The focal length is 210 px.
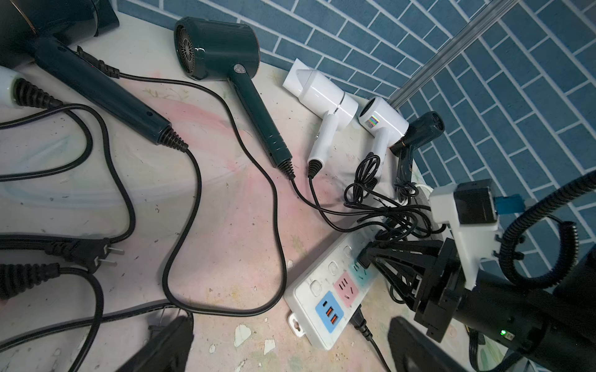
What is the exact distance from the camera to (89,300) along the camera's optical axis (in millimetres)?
180

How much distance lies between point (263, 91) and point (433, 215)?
0.346m

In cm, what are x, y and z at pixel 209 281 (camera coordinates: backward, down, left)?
(-23.1, 8.5, 9.0)

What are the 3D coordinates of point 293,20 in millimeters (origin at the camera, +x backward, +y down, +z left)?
(-406, -326, -4)

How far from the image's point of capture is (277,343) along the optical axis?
0.243 metres

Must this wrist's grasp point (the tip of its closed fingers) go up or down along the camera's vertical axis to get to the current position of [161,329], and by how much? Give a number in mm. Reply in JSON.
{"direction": "down", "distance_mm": 62}

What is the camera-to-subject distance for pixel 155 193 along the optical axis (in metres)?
0.237

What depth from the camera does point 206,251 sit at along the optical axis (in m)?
0.241

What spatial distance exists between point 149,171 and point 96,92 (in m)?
0.087

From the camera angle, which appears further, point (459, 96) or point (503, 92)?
point (459, 96)

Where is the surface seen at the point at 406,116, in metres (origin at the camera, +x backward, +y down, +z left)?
(-0.707, -0.262, -0.391)

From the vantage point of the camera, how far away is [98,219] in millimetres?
204

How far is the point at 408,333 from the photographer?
0.269ft

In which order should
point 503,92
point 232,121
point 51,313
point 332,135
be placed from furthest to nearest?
point 503,92
point 332,135
point 232,121
point 51,313

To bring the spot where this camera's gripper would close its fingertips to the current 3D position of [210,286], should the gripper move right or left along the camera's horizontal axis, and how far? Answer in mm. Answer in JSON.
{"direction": "left", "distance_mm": 89}

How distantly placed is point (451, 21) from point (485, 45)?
11.7 cm

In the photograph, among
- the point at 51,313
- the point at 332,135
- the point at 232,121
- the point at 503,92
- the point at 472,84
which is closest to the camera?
the point at 51,313

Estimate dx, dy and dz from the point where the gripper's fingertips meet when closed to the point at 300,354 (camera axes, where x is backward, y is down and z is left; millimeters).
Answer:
(-155, 123, -11)

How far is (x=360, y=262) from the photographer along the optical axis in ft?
1.013

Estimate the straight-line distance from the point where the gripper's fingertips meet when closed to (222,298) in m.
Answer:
0.165

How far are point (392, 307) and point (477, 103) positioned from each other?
1.870ft

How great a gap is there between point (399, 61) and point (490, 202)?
56.4 centimetres

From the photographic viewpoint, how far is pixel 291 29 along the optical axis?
0.420m

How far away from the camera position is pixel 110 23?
275 mm

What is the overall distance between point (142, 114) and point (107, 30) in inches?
5.98

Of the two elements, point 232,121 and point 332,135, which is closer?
point 232,121

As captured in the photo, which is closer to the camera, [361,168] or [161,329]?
[161,329]
